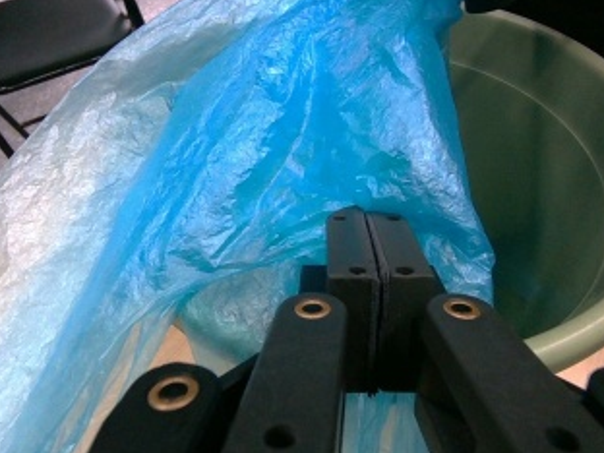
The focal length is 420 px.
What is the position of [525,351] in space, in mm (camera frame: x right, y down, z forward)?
(33, 19, 61)

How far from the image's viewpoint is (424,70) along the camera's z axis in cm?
12.8

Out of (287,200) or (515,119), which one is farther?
(515,119)

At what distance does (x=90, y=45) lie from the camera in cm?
98.7

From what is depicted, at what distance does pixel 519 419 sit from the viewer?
49 millimetres

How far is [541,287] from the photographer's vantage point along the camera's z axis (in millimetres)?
212

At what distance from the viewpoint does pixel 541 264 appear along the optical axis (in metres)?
0.22

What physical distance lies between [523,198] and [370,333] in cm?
18.9

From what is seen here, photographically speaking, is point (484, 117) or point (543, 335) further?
point (484, 117)

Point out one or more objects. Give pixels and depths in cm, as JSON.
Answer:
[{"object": "bag", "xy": [281, 142], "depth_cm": 13.3}]

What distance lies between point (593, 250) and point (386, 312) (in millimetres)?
140

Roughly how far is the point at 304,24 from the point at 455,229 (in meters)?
0.09

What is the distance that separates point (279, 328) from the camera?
68 mm

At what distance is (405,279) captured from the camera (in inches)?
3.10

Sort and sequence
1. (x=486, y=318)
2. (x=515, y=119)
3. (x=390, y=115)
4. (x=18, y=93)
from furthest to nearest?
(x=18, y=93), (x=515, y=119), (x=390, y=115), (x=486, y=318)

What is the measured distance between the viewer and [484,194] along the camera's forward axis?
0.25 meters

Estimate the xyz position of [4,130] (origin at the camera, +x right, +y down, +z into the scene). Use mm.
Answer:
(-1009, -326, 1476)

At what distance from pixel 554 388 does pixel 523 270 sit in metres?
0.20
